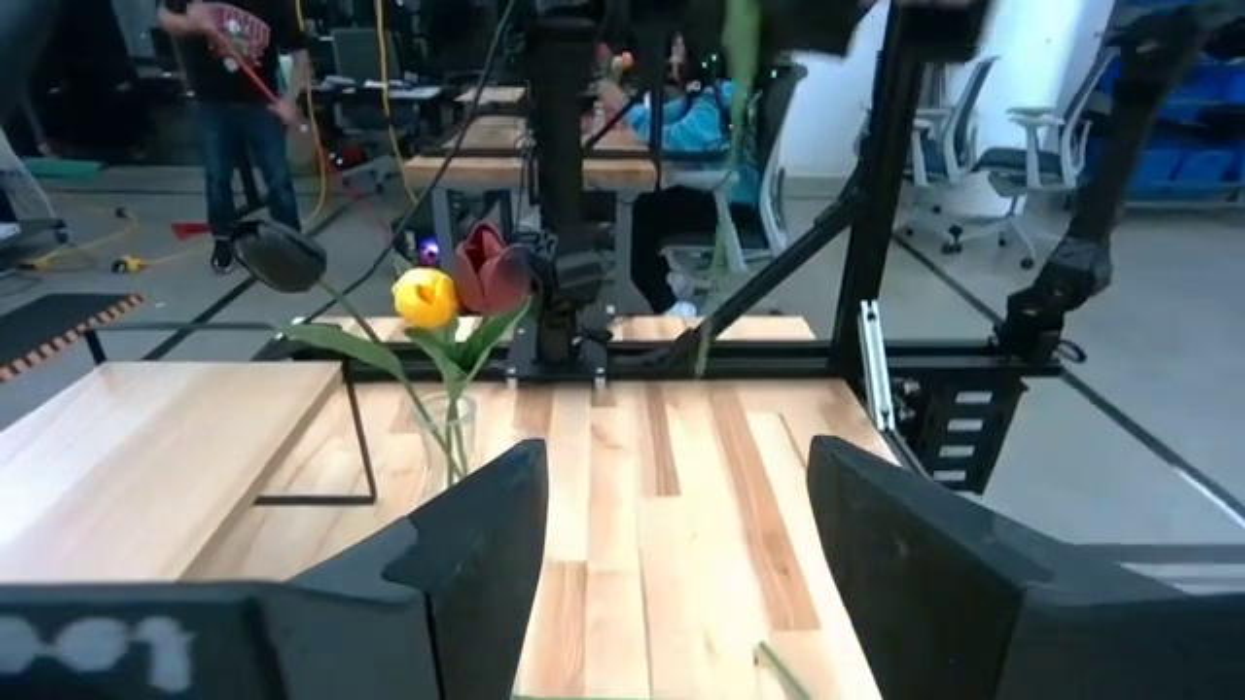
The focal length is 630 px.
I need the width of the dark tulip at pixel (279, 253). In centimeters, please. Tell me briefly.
3.0 cm wide.
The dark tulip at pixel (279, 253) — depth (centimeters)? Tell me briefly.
That's 31.9 cm.
